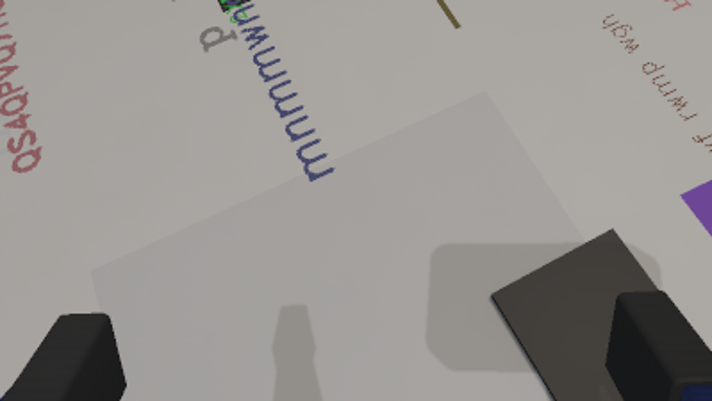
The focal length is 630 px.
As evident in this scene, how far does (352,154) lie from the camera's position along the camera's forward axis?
0.833 ft

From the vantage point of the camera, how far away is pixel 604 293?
0.707 ft

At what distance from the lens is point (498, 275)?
227 millimetres

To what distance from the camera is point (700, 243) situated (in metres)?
0.222

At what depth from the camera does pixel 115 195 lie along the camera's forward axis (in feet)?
0.856

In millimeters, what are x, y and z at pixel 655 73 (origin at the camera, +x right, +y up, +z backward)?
(122, 52, -250)

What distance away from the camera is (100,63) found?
0.950 ft

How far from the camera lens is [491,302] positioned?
0.223 m

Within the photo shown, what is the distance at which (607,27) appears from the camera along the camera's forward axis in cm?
26.2

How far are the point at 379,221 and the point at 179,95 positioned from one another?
4.27 inches

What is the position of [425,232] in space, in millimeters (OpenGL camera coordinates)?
(27, -12, -237)
